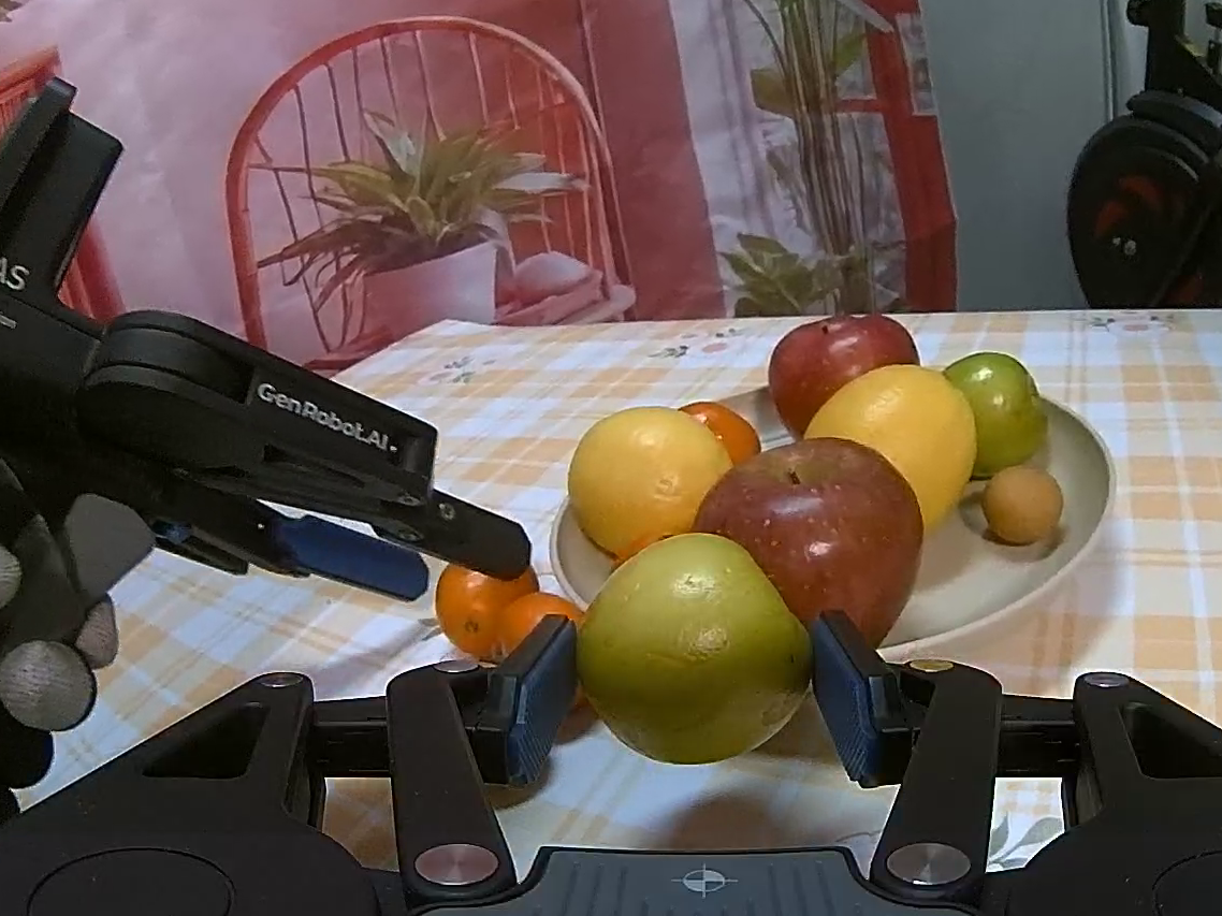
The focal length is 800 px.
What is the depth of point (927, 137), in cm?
101.3
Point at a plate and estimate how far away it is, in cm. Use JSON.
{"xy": [973, 584], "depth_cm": 23.7}
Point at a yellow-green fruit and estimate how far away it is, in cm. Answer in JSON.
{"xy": [692, 657], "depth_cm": 12.1}
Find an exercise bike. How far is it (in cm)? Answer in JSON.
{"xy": [1181, 187], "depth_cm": 107.2}
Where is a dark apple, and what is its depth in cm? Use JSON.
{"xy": [829, 522], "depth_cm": 18.9}
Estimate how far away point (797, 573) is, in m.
0.185
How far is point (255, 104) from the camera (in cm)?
63.3
